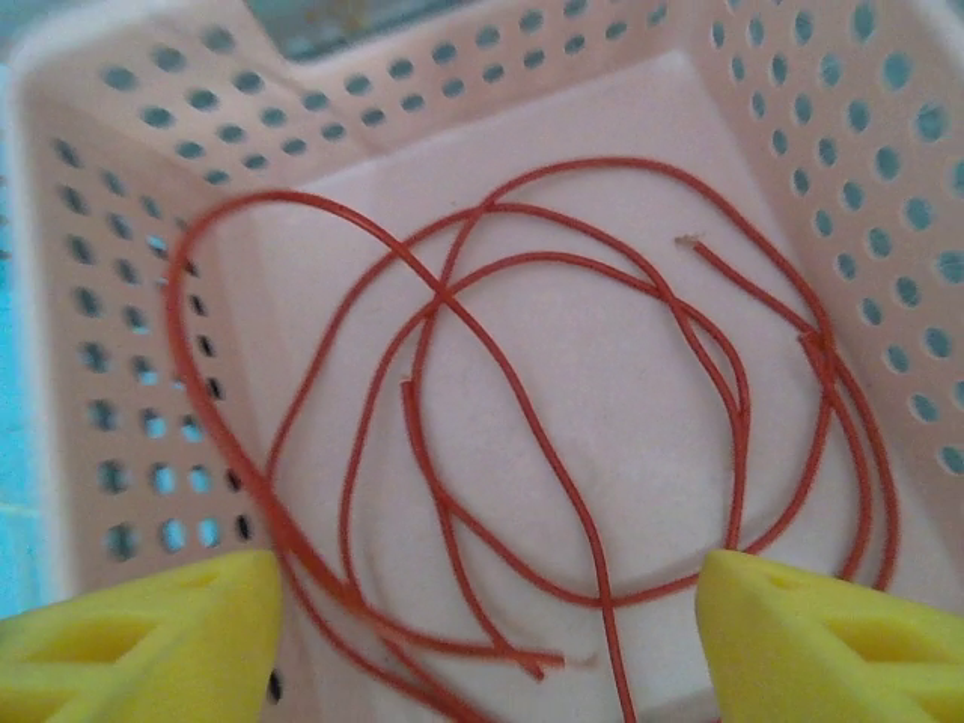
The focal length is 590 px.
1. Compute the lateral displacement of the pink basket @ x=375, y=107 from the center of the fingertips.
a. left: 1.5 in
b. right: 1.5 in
a
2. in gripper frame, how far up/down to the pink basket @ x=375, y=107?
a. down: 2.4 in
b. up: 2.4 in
b
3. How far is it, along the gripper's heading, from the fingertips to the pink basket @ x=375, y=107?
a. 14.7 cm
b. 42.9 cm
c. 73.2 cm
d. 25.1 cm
a
